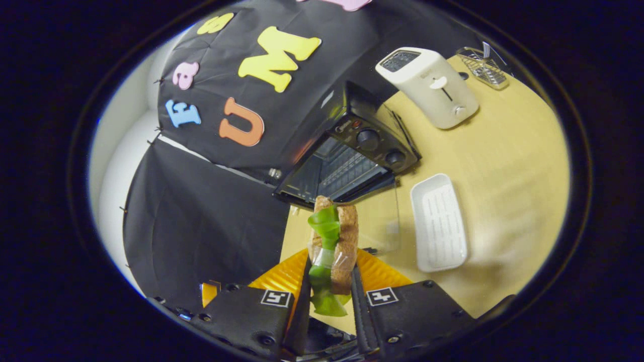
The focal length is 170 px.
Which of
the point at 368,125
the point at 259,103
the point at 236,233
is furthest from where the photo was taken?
the point at 236,233

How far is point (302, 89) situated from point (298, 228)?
0.713m

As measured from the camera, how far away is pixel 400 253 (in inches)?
10.03

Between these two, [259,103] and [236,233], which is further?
[236,233]

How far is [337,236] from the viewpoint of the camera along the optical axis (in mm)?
99

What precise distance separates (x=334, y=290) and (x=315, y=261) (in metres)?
0.028

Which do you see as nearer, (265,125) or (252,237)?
(265,125)

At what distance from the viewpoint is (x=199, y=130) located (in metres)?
0.768

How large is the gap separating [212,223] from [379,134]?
1401 mm

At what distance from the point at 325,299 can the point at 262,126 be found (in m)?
0.866

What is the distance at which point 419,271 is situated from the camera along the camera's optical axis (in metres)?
0.201

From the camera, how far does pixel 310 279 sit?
0.090 meters

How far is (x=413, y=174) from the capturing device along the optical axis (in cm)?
31.9

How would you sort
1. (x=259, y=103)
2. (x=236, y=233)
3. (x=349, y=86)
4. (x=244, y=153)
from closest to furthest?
(x=349, y=86) < (x=259, y=103) < (x=244, y=153) < (x=236, y=233)

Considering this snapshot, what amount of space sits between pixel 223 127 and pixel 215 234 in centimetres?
93.3

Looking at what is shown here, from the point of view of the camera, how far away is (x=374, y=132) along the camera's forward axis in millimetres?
232

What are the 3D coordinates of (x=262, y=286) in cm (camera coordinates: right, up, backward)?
(-3.6, -6.8, -7.1)

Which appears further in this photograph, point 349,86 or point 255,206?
point 255,206

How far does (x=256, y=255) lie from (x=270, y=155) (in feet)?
2.920

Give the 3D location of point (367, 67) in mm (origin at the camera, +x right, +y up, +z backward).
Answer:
(168, 515, -448)

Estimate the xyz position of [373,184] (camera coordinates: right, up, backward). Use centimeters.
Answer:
(11.8, -0.1, -36.8)

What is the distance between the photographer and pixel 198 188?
0.922m

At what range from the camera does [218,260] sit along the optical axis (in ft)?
3.063
